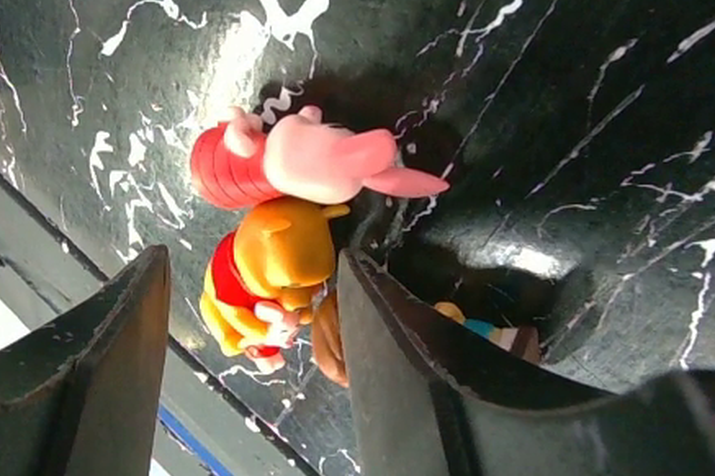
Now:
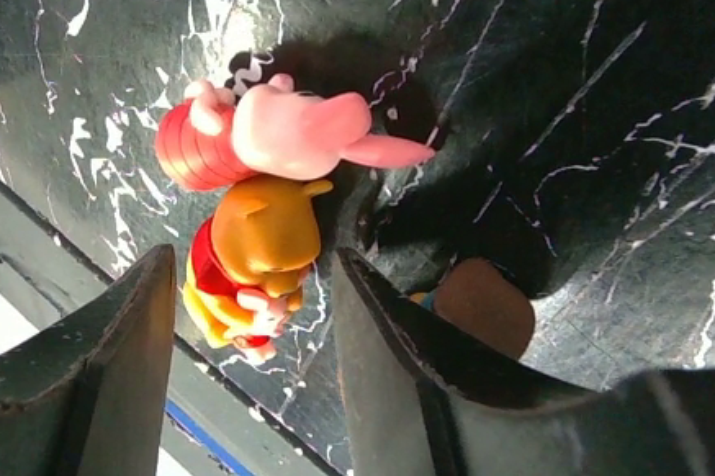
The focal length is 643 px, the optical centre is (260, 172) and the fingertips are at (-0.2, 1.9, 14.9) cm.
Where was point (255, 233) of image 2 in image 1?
[278, 250]
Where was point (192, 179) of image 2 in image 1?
[221, 196]
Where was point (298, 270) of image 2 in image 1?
[313, 286]
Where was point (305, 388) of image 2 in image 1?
[303, 400]
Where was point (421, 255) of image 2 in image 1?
[427, 278]
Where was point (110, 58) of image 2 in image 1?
[142, 78]
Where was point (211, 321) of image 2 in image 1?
[227, 330]
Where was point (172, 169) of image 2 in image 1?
[203, 186]
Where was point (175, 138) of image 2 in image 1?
[209, 158]
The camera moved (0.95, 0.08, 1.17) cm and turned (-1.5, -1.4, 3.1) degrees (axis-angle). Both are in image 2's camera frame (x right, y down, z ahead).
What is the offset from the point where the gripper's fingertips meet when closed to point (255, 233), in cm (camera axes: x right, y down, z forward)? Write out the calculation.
In image 1: (278, 250)
Lens distortion: small
Without the rotation = (278, 250) rotated by (1.5, 1.4, -3.1) degrees = (297, 232)
Parallax in x = 297 - 255 = 42 px
Pixels from centre = 297 - 260 = 37 px
Depth = (focal length · move right - pixels from centre · move ahead) / parallax = (643 · 0.95 - 37 · 1.17) / 42 = (610.85 - 43.29) / 42 = 567.56 / 42 = 13.5 cm
Right of the camera = (x - centre x) · depth / focal length = (255 - 260) · 13.5 / 643 = -0.1 cm
Down from the camera = (y - centre y) · depth / focal length = (233 - 172) · 13.5 / 643 = 1.3 cm
Offset = (right, down, depth) - fingertips = (-0.1, 1.3, 13.5) - (-0.2, 1.9, 14.9) = (0.1, -0.6, -1.4) cm
Between the fingers? maybe
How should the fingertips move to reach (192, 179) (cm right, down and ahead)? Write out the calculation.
In image 1: (221, 196)
Lens distortion: small
Without the rotation = (221, 196) rotated by (1.5, 1.4, -3.1) degrees = (238, 181)
Parallax in x = 238 - 192 = 46 px
Pixels from centre = 238 - 260 = -22 px
Depth = (focal length · move right - pixels from centre · move ahead) / parallax = (643 · 0.95 - (-22) · 1.17) / 46 = (610.85 - (-25.74)) / 46 = 636.59 / 46 = 13.8 cm
Right of the camera = (x - centre x) · depth / focal length = (192 - 260) · 13.8 / 643 = -1.5 cm
Down from the camera = (y - centre y) · depth / focal length = (179 - 172) · 13.8 / 643 = 0.2 cm
Offset = (right, down, depth) - fingertips = (-1.5, 0.2, 13.8) - (-0.2, 1.9, 14.9) = (-1.3, -1.7, -1.1) cm
Between the fingers? no
